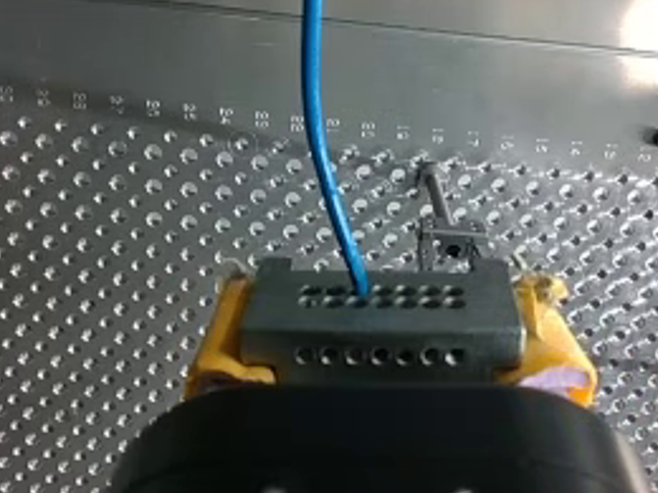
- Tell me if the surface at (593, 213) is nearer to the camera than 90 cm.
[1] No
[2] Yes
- [2]
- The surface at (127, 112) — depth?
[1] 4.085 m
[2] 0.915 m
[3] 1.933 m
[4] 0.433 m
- [4]
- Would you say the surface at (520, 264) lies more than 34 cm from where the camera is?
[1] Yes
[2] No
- [1]
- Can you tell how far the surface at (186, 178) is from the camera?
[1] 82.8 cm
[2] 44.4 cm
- [2]
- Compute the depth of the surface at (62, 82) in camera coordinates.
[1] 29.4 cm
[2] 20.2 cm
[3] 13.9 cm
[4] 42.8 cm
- [4]
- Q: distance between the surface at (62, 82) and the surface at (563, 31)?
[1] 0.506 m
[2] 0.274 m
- [2]
